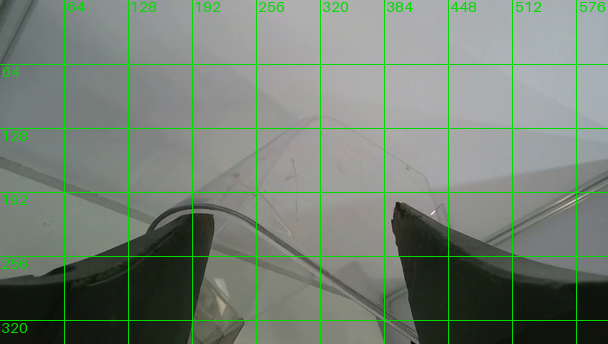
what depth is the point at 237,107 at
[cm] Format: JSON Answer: {"value_cm": 52.5}
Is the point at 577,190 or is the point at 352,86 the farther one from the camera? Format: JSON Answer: {"value": "point at 577,190"}
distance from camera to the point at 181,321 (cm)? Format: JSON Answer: {"value_cm": 10.9}
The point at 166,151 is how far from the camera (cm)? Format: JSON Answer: {"value_cm": 55.9}
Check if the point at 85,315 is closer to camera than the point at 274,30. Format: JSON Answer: {"value": true}
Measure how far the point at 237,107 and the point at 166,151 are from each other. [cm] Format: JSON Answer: {"value_cm": 15.8}
